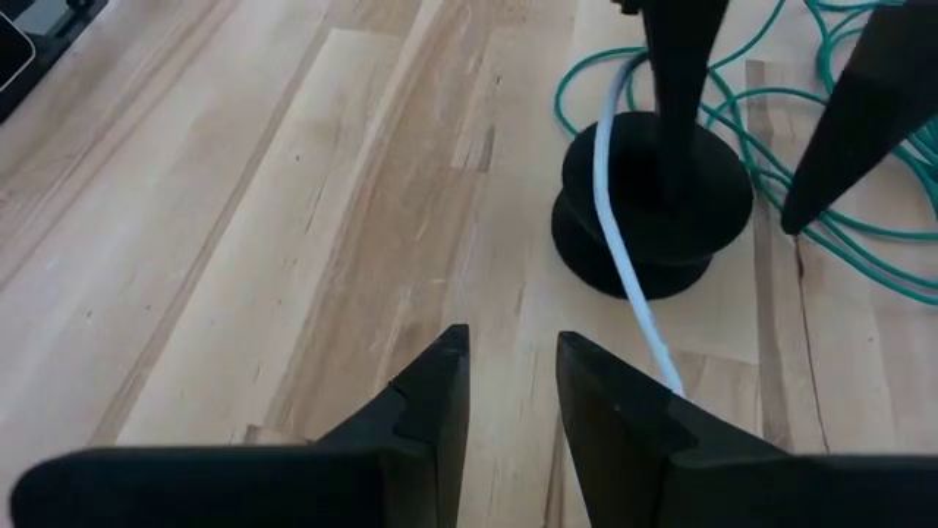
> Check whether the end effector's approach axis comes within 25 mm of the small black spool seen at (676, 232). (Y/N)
N
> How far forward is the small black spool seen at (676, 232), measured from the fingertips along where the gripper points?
~59 mm
